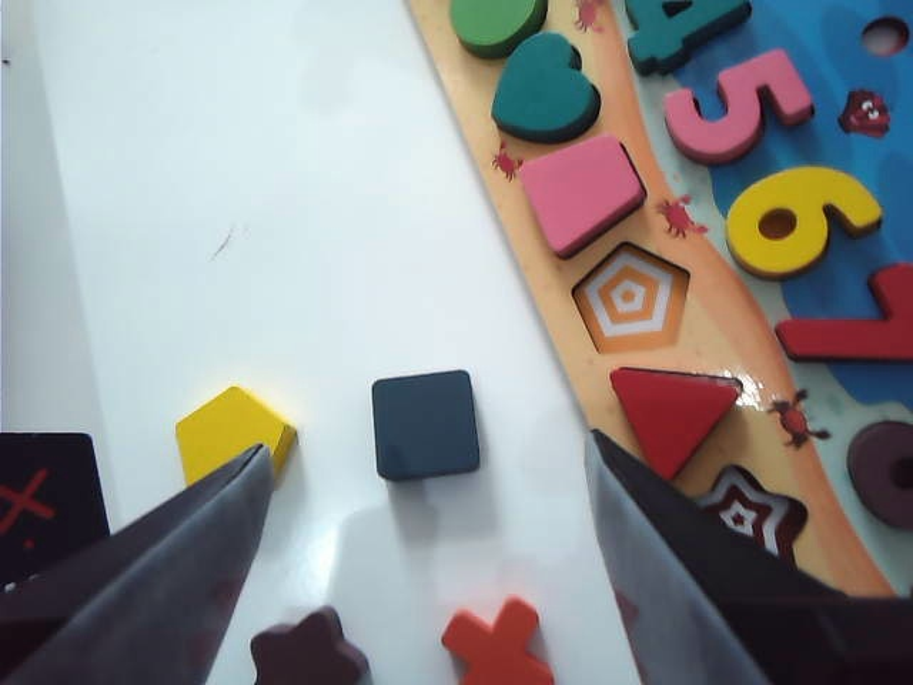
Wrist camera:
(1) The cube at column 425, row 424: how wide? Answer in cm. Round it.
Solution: approx. 3 centimetres
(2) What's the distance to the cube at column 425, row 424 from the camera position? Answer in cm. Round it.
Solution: approx. 20 centimetres
